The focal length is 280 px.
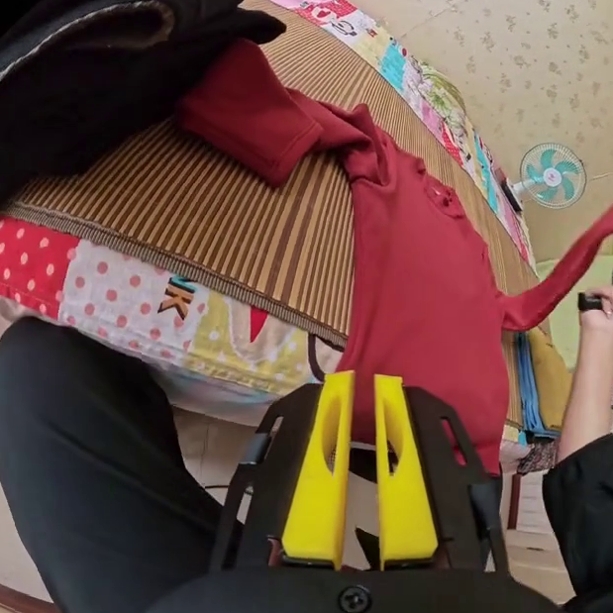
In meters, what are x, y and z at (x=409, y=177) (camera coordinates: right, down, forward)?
(0.185, -0.261, 0.508)

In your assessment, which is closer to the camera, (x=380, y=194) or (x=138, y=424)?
(x=138, y=424)

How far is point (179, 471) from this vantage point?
0.215m

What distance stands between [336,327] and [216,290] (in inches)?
5.08

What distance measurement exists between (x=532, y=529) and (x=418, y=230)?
2.898 meters

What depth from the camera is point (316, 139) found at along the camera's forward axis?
0.310m

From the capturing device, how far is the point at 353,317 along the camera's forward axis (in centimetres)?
31.4

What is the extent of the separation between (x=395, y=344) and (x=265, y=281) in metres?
0.175

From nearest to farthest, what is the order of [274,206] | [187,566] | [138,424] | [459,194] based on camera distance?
1. [187,566]
2. [138,424]
3. [274,206]
4. [459,194]

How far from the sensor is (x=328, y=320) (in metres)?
0.295

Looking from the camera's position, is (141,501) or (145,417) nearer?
(141,501)

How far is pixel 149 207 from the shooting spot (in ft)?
0.746

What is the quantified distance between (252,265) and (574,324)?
236.5 cm

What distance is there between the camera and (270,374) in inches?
10.39

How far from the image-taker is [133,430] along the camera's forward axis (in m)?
0.200

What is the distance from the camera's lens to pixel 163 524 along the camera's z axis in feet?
0.515

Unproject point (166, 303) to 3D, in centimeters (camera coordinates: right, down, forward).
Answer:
(-11.4, -0.7, 22.1)

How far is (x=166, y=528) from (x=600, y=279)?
106.08 inches

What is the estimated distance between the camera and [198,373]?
9.64 inches

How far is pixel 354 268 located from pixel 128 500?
329 millimetres

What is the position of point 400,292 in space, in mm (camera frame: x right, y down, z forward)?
(125, -22, 367)

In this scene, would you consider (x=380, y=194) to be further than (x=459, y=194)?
No

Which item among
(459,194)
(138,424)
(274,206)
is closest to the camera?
(138,424)
